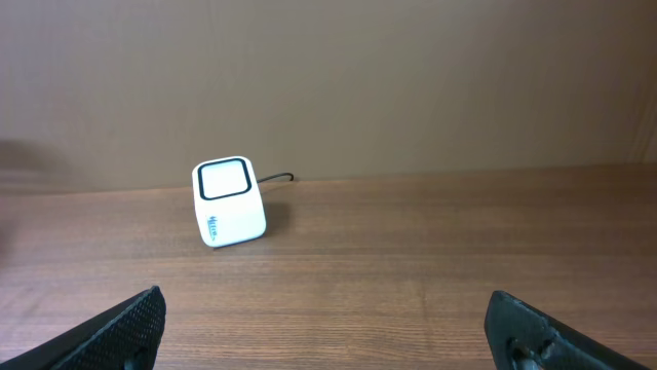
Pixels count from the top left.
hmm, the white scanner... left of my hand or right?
Left.
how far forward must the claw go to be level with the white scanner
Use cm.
~32.1 cm.
